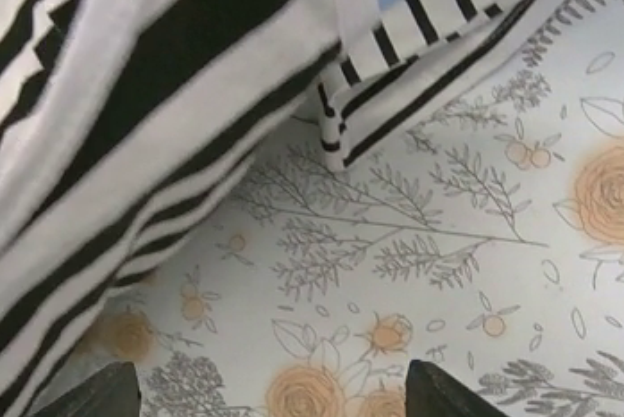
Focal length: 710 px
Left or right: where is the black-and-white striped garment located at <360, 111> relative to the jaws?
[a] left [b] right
b
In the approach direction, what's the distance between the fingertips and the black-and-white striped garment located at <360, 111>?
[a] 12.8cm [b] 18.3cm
b
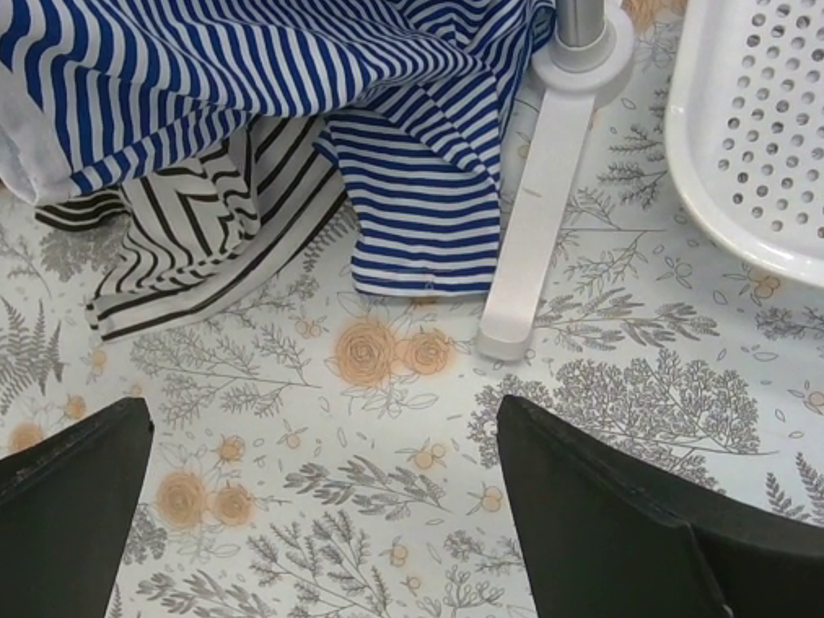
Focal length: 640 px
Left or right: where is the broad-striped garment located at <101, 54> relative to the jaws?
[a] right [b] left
b
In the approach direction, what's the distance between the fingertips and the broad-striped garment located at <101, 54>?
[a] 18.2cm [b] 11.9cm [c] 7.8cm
b
